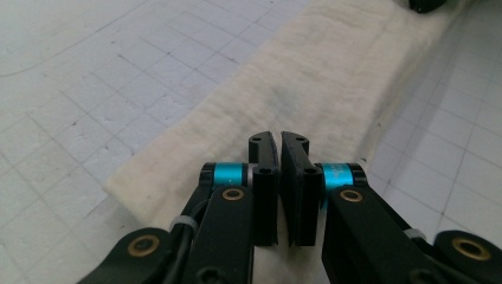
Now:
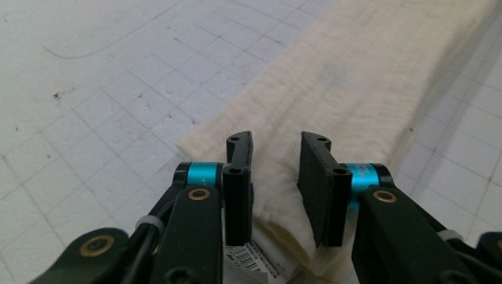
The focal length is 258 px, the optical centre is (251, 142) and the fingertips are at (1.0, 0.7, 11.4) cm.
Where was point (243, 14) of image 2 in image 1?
[196, 28]
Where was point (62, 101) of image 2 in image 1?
out of view
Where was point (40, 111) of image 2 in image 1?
out of view
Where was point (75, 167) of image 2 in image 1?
out of view
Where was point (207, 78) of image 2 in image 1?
[152, 102]
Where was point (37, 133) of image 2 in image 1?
out of view
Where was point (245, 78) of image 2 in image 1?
[193, 102]
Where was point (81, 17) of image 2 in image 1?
[11, 27]
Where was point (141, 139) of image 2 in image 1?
[71, 175]
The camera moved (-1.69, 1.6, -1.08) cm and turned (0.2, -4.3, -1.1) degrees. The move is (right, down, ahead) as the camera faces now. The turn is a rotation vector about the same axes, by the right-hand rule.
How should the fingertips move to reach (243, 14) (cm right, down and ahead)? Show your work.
Same point in image 1: (196, 28)
Lens distortion: small
With the camera's turn undone = (196, 28) rotated by (-0.2, 4.3, 1.1) degrees = (218, 30)
Disparity in x = 218 − 243 = -25 px
Pixels from centre = 218 − 251 = -33 px
Depth = (focal length × move right − pixels from centre × move ahead) ÷ disparity = (258 × (-1.69) − (-33) × (-1.08)) ÷ (-25) = (-436.02 − 35.64) ÷ (-25) = -471.66 ÷ (-25) = 18.9 cm
Right of the camera = (x − centre x) × depth ÷ focal length = (243 − 251) × 18.9 ÷ 258 = -0.6 cm
Down from the camera = (y − centre y) × depth ÷ focal length = (14 − 142) × 18.9 ÷ 258 = -9.4 cm
Offset = (right, down, depth) − fingertips = (-0.6, -9.4, 18.9) − (1.0, 0.7, 11.4) = (-1.6, -10.1, 7.5) cm
Would closing now pinch that exact spot? no
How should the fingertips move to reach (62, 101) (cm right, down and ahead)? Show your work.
Same point in image 1: out of view, so can't triangulate
Estimated depth ≈ 15.2 cm
Right of the camera ≈ -11.3 cm
Down from the camera ≈ -2.4 cm
Offset = (right, down, depth) − fingertips = (-11.3, -2.4, 15.2) − (1.0, 0.7, 11.4) = (-12.3, -3.1, 3.8) cm
Would closing now pinch that exact spot? no
